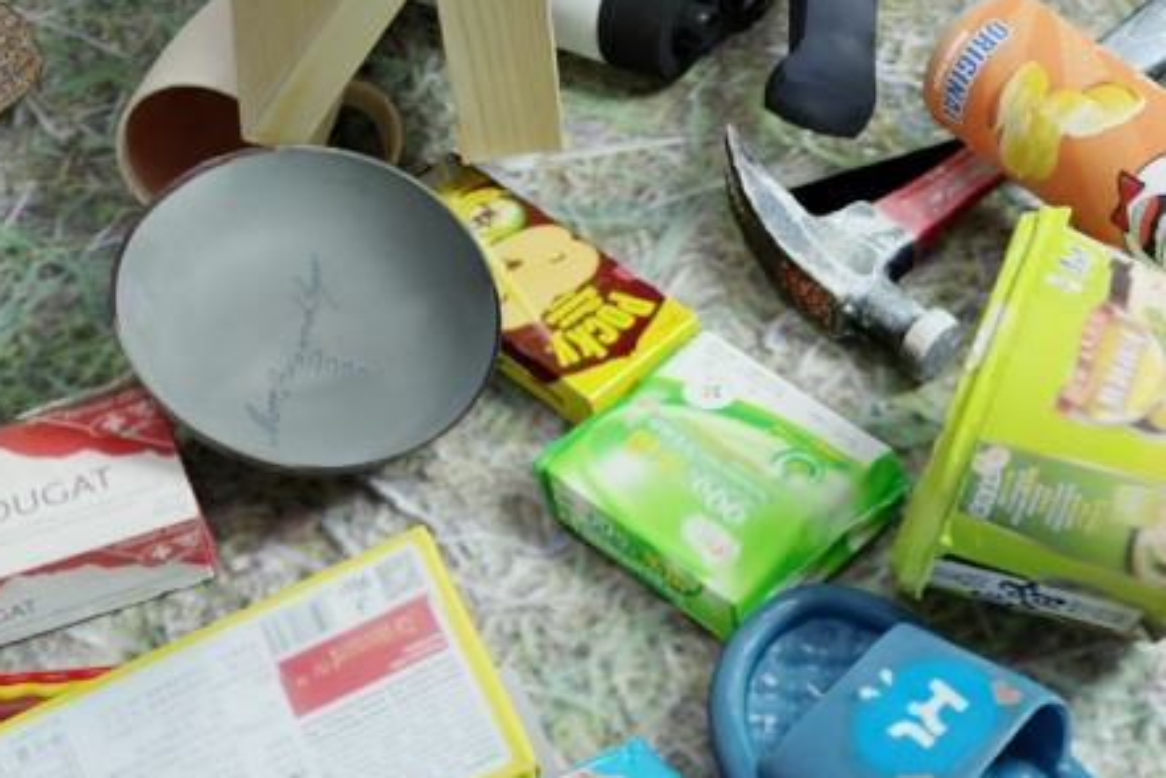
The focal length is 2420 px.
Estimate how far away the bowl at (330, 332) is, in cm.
94.5
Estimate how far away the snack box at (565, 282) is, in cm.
98.7
